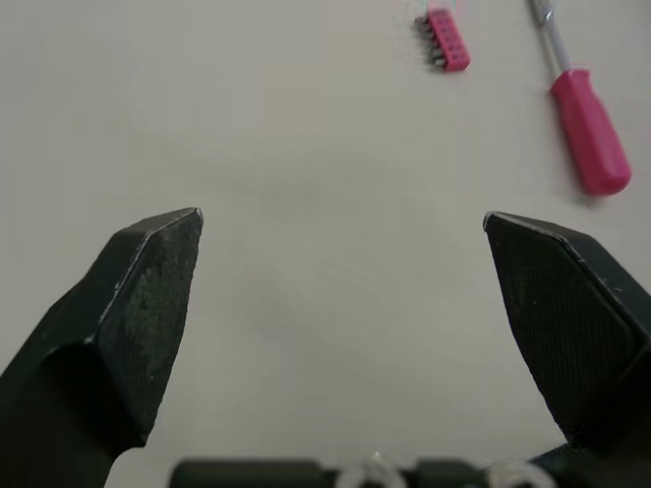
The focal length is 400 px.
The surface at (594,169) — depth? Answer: 236 mm
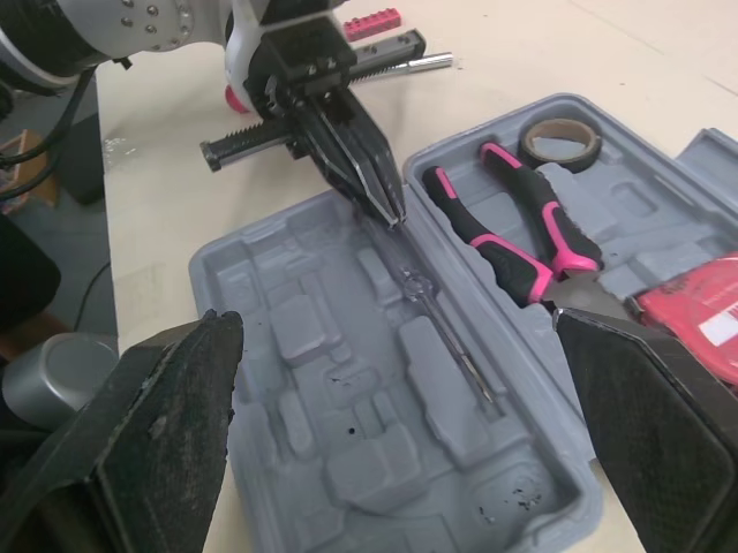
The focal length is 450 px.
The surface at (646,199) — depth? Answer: 236 mm
